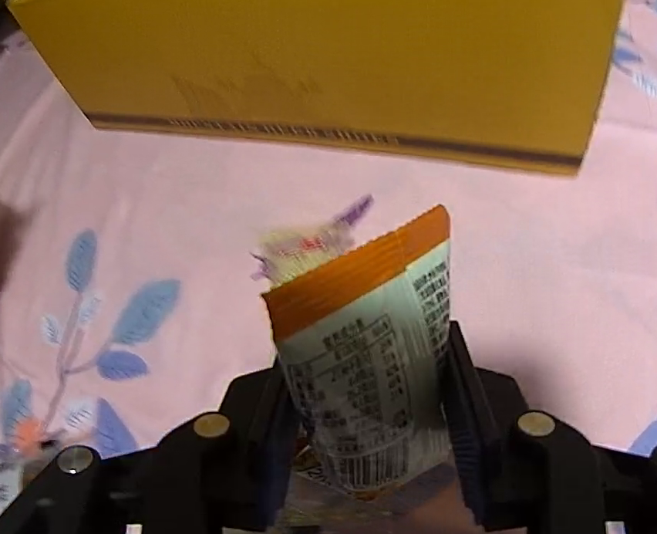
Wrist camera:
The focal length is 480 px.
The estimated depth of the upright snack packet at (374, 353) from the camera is 9.5cm.
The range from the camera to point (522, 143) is 19.7cm.
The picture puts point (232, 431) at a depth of 8.2cm.
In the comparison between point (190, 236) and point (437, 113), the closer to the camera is point (437, 113).
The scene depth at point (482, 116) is 19.0cm.
